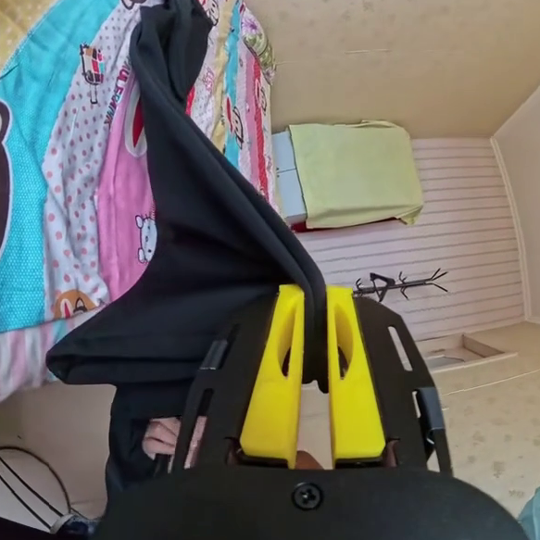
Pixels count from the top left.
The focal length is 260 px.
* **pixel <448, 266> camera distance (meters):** 2.4
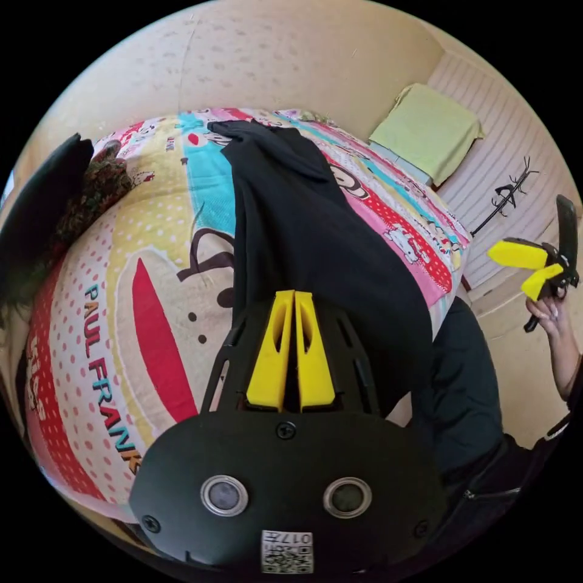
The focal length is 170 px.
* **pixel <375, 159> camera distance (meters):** 0.7
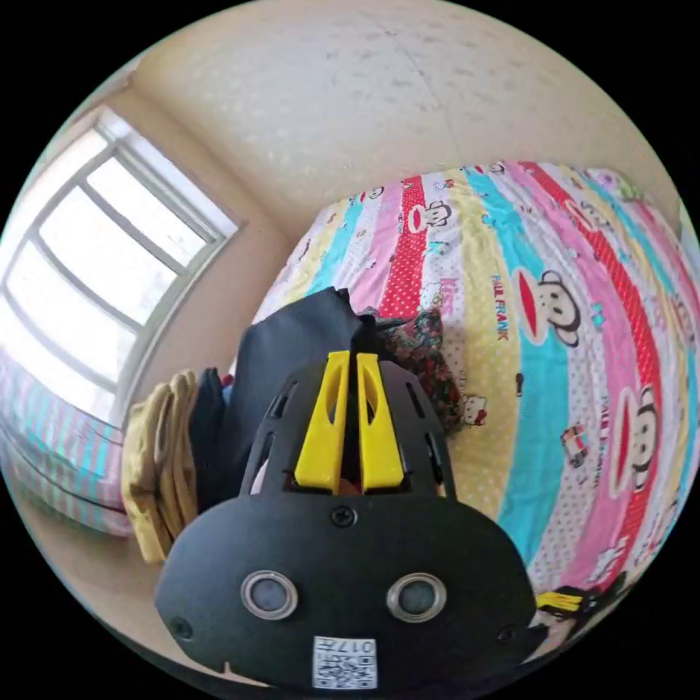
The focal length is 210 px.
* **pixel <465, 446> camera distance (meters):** 0.3
